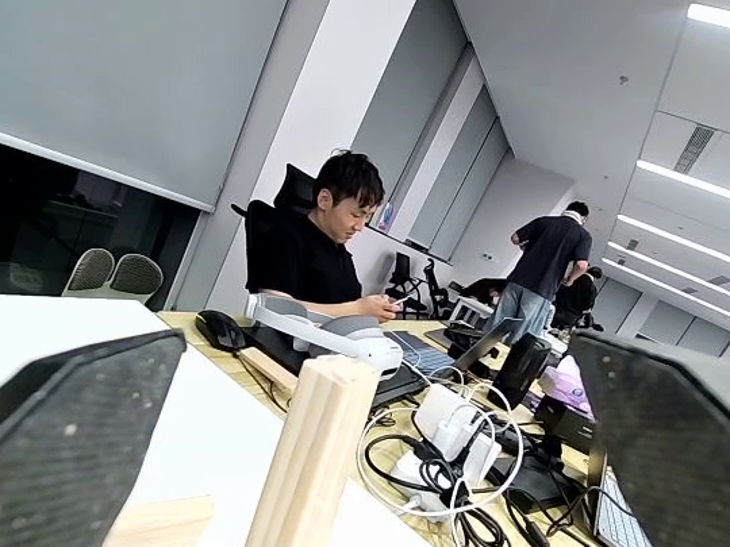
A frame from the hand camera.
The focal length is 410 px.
In this image, the depth of the point at (x=687, y=500) is roughly 5.8 cm.
Of the upright leg located at (x=304, y=495) and the point at (x=176, y=70), the camera is closer to the upright leg located at (x=304, y=495).
The distance from the camera to the point at (x=345, y=158) is 122.7 cm.
Seen from the camera, of the point at (x=58, y=16) and the point at (x=331, y=450) the further one is the point at (x=58, y=16).
Measured from the camera, the point at (x=356, y=401) is 14.2 cm away.
The depth of the point at (x=283, y=343) is 70.7 cm.
The estimated distance from the upright leg located at (x=304, y=495) to the point at (x=176, y=70) is 165.0 cm.
